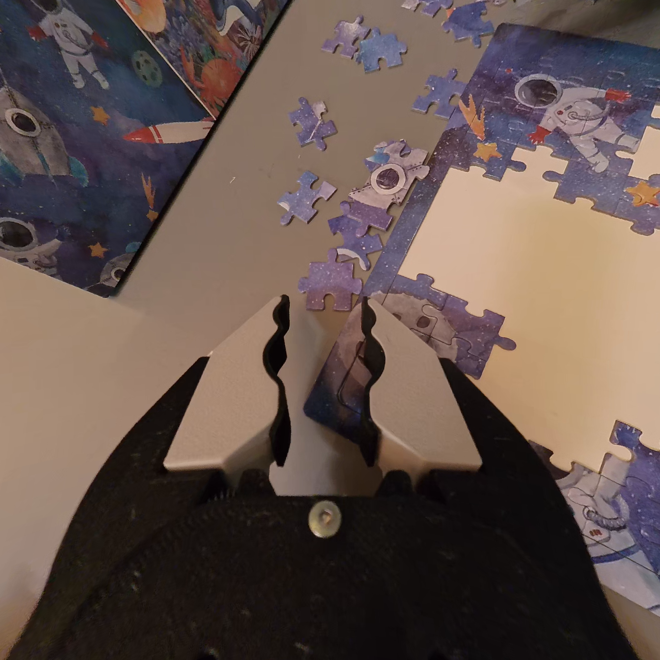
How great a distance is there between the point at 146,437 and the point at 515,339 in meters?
0.167

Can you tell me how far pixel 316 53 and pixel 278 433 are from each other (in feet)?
0.919

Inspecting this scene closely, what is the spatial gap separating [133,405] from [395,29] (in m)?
0.324

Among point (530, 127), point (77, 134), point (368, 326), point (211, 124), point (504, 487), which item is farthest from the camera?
point (211, 124)

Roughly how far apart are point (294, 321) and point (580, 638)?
0.148 meters

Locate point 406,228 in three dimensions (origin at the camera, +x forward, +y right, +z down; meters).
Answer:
(0.172, 0.047, -0.063)

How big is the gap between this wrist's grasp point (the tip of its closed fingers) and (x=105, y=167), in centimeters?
15.7

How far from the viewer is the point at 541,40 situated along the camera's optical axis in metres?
0.191

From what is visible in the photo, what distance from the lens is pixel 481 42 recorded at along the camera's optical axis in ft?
0.648

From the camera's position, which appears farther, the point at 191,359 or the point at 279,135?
the point at 279,135

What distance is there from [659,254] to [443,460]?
0.188m

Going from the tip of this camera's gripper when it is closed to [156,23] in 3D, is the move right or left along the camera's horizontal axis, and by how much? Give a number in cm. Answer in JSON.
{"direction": "left", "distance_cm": 10.4}

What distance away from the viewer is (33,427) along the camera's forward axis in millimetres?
171

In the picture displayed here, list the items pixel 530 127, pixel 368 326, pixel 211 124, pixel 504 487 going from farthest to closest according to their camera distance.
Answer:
1. pixel 211 124
2. pixel 530 127
3. pixel 368 326
4. pixel 504 487

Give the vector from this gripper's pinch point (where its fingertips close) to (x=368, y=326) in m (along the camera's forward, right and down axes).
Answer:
(-0.025, 0.018, 0.013)

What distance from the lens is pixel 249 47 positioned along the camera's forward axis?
212mm

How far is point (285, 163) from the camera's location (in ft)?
0.638

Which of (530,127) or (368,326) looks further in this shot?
(530,127)

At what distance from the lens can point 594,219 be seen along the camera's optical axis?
15.8 cm

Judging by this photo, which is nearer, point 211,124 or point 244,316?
point 244,316

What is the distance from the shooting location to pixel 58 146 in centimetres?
14.7

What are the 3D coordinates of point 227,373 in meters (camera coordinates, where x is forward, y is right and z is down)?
(0.088, -0.032, 0.014)

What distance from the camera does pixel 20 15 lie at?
0.420 feet

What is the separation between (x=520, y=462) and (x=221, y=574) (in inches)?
2.54

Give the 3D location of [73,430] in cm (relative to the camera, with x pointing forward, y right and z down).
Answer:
(16.7, -15.5, 6.1)

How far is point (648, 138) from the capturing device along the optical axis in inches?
6.50

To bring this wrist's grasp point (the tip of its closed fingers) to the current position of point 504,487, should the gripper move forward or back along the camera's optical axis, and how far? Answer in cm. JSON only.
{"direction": "back", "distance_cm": 9.4}
